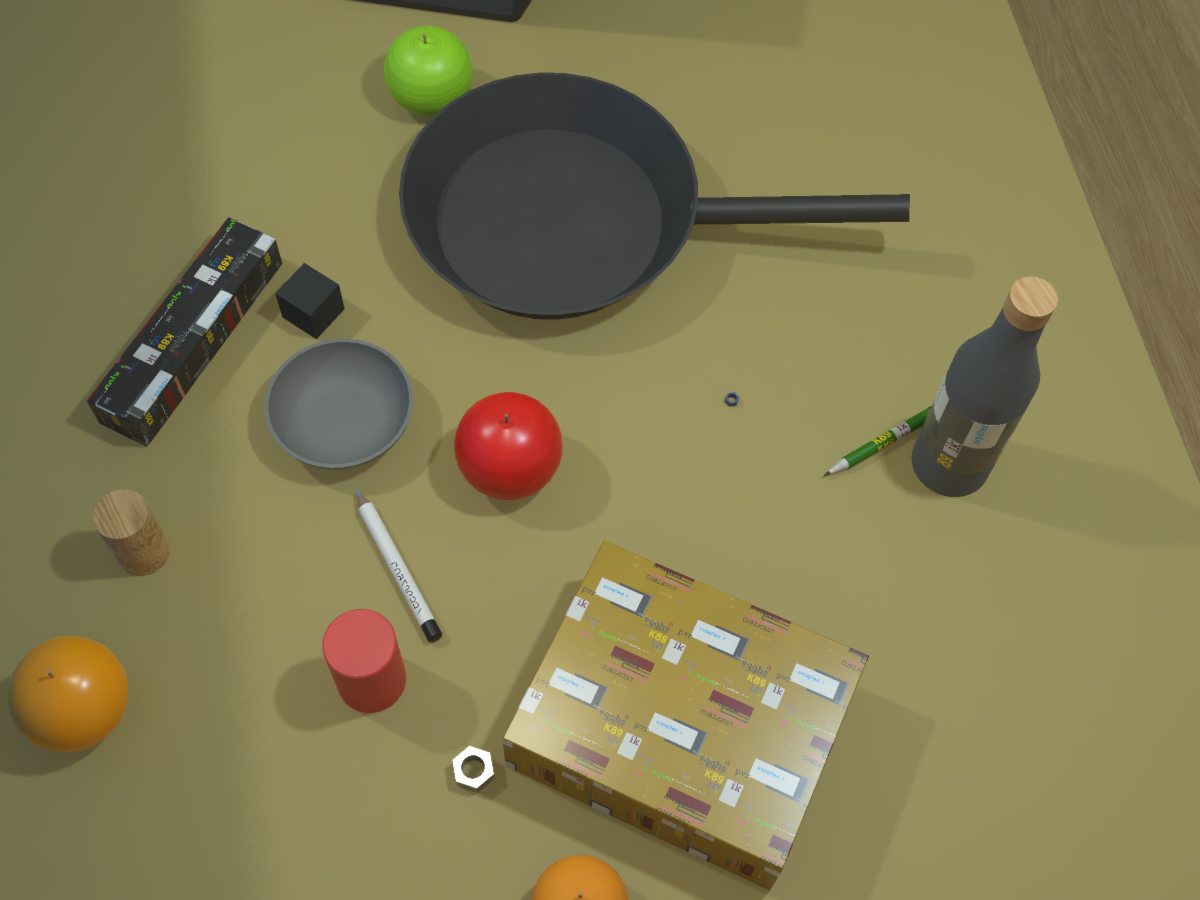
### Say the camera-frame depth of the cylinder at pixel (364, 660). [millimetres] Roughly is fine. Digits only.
1000

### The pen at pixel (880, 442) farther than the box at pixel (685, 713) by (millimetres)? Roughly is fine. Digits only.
161

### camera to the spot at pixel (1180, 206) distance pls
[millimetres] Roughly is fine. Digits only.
2065

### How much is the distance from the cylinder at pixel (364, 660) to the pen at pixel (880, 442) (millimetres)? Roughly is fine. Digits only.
427

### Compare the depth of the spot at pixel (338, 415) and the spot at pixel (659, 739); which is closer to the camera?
spot at pixel (659, 739)

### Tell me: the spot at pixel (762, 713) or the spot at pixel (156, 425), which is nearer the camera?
spot at pixel (762, 713)

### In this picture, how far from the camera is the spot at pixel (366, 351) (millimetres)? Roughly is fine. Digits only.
1169

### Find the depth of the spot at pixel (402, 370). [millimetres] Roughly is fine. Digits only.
1155

